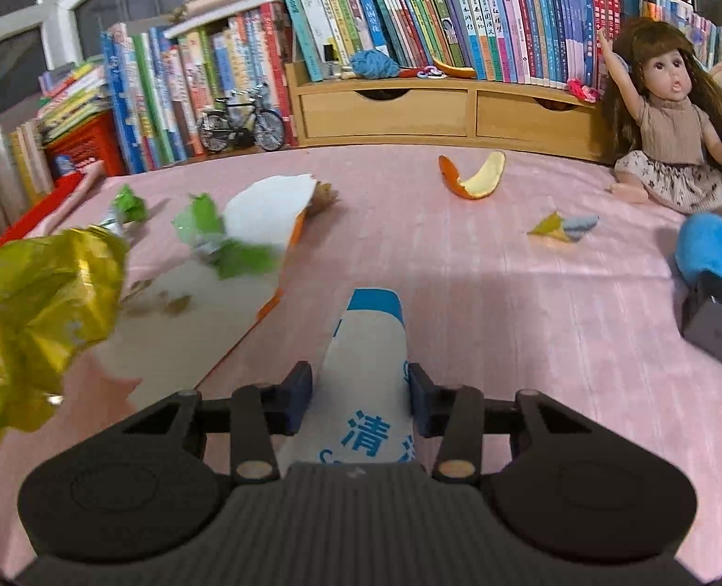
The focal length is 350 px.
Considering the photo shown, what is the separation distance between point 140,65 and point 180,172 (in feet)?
0.76

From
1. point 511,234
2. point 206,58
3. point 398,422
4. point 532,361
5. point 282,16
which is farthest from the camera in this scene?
point 206,58

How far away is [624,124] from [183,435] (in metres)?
0.51

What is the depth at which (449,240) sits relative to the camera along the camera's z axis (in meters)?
0.26

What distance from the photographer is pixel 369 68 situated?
40.3 cm

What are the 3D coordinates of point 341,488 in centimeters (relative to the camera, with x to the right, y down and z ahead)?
(-0.3, 3.3, 5.1)

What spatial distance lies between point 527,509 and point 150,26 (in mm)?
726

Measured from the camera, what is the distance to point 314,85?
16.83 inches

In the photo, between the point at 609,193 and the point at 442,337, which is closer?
the point at 442,337

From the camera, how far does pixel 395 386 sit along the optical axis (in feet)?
0.38

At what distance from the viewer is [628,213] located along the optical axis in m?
0.27

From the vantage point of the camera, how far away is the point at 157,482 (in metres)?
0.05

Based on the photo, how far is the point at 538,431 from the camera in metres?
0.07

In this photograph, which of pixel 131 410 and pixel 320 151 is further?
pixel 320 151

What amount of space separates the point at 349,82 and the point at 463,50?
172mm

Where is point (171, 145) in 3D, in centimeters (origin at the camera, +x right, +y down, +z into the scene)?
(-34.7, -27.0, 52.5)

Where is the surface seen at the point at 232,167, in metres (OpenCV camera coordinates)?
(-0.179, -0.175, 0.439)

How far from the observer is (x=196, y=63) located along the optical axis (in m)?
0.43

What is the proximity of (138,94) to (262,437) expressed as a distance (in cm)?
64.8

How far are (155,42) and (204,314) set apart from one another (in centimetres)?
52.2

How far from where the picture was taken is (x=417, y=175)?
0.35 meters

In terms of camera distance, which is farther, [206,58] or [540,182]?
[206,58]

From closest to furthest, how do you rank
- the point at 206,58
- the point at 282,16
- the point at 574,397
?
1. the point at 574,397
2. the point at 282,16
3. the point at 206,58
